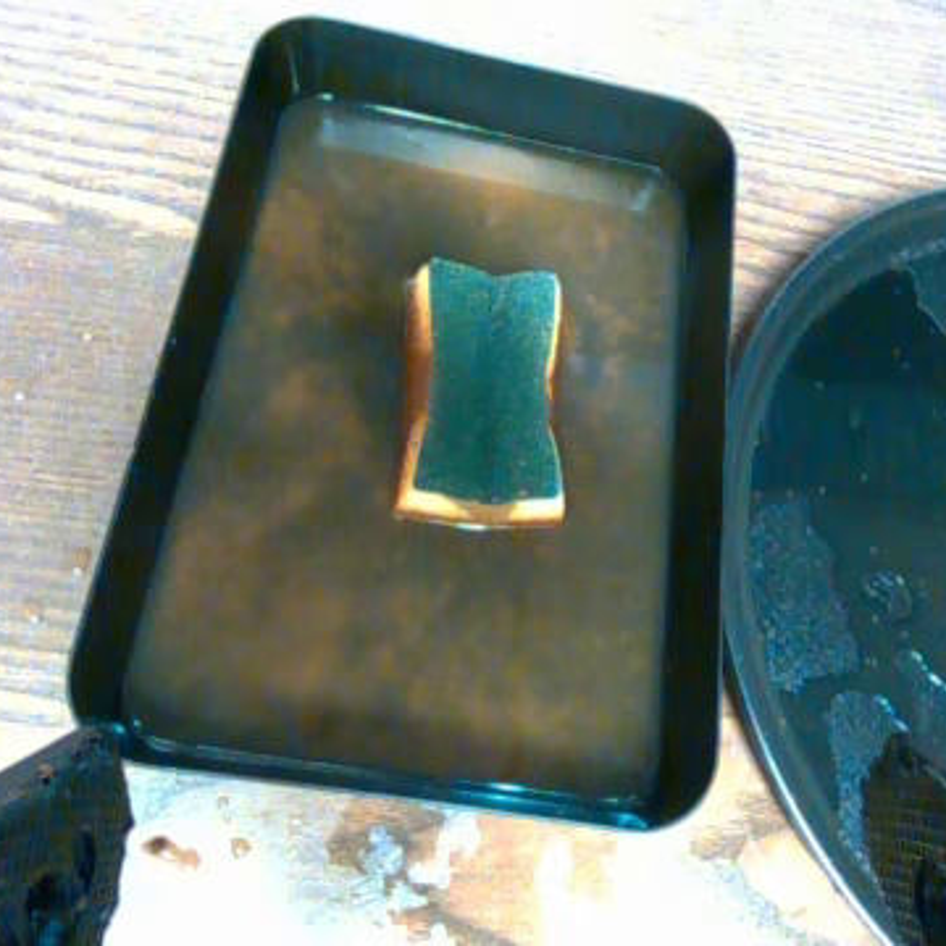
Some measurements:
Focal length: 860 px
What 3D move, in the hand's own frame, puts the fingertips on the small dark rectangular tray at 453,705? Left by 1.4 cm; down by 11.8 cm; forward by 14.6 cm.
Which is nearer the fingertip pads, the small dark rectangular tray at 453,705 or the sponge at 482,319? The small dark rectangular tray.
